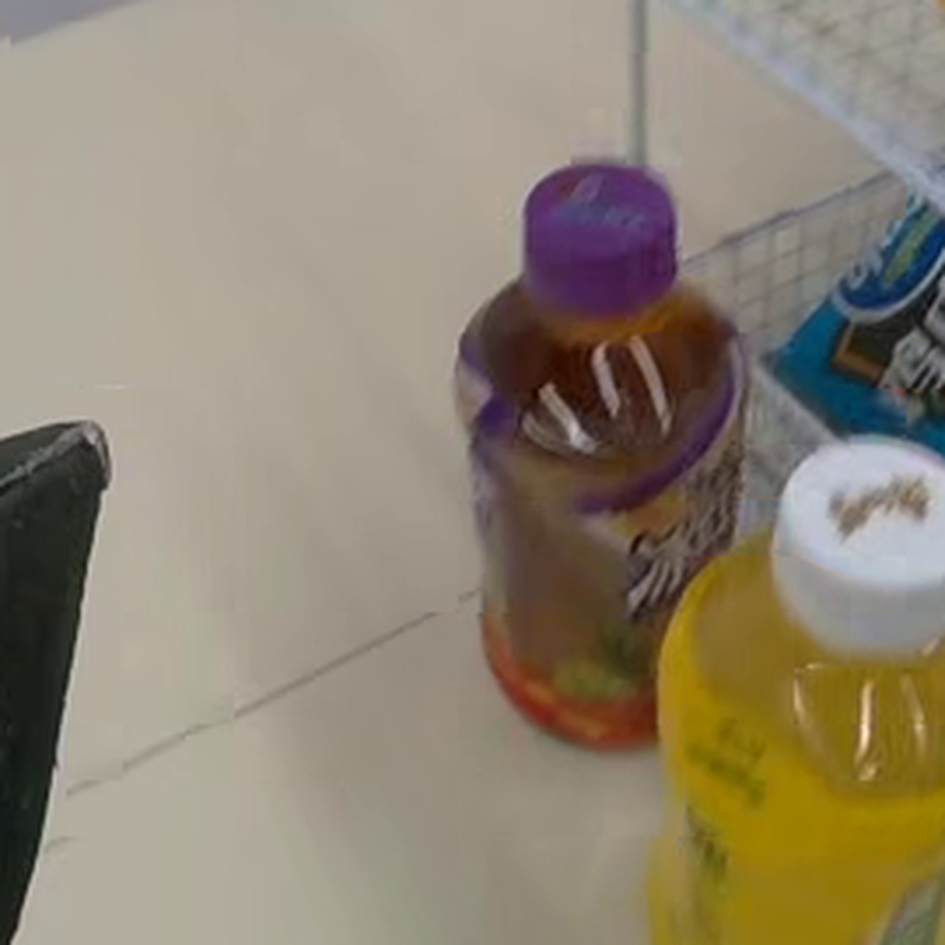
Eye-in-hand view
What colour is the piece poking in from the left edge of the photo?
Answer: Very dark, nearly black
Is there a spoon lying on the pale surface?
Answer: No, there is no spoon on the surface.
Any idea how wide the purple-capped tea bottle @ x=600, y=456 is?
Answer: approx. 0.058 metres
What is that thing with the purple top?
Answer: It is a plastic bottle holding a brown drink.
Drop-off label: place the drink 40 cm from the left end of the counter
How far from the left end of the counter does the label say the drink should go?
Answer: 40 cm
